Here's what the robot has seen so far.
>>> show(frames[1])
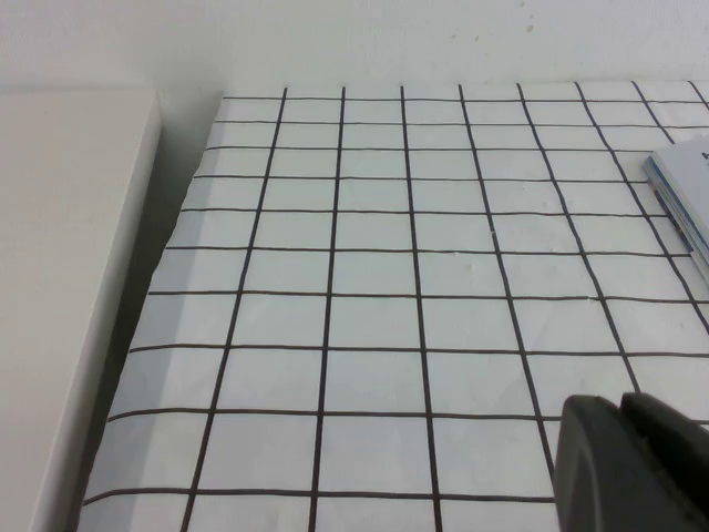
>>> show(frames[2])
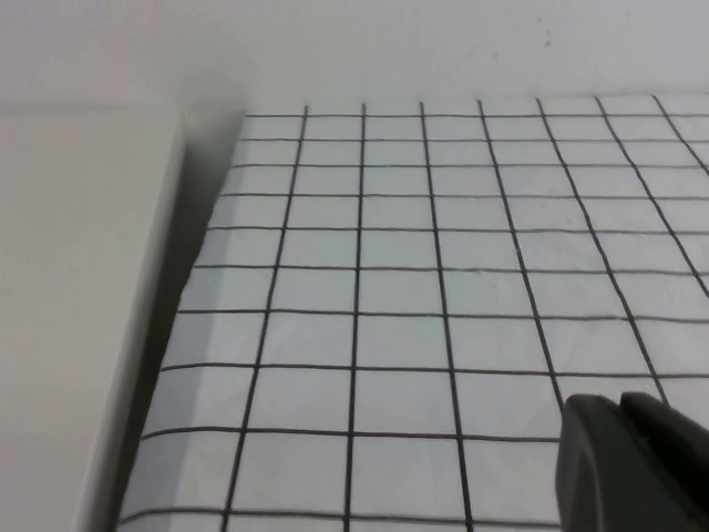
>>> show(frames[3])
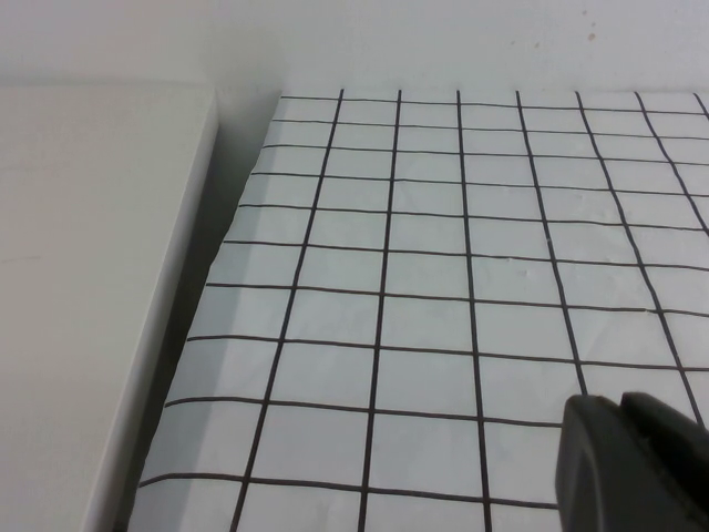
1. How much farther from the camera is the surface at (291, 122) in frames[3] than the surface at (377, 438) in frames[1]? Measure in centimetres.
23.4 cm
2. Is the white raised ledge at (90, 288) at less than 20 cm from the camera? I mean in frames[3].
no
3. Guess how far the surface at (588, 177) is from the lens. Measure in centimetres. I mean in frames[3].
46.1 cm
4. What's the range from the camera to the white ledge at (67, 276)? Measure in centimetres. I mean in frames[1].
38.2 cm
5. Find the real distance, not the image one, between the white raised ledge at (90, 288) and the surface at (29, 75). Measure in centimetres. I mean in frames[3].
30.0 cm
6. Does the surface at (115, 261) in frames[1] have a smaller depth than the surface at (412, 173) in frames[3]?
yes
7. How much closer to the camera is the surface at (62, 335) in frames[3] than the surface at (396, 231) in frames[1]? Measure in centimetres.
6.3 cm
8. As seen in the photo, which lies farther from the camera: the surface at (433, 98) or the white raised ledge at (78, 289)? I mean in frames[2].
the surface at (433, 98)
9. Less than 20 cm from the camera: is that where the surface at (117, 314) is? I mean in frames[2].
no
